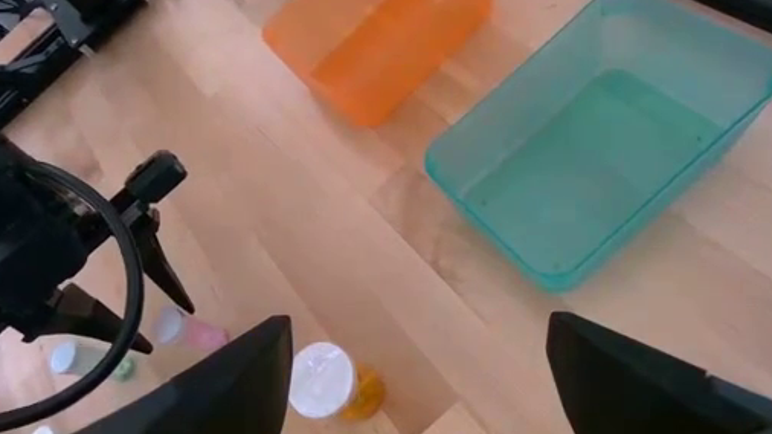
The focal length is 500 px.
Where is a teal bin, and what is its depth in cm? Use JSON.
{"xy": [629, 103], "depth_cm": 37.0}
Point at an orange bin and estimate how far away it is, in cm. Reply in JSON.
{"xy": [365, 34], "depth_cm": 49.6}
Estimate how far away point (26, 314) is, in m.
0.29
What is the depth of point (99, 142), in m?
0.58
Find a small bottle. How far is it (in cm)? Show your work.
Pixel: (337, 388)
Edge pixels: (336, 414), (339, 347)
Size in pixels = √((339 − 336)² + (414 − 347)²) = 67 px
Physical size ≈ 3.9 cm
Depth = focal length × physical size / size in pixels = 500 × 3.9 / 67 = 29.1 cm
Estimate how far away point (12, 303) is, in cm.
27.7
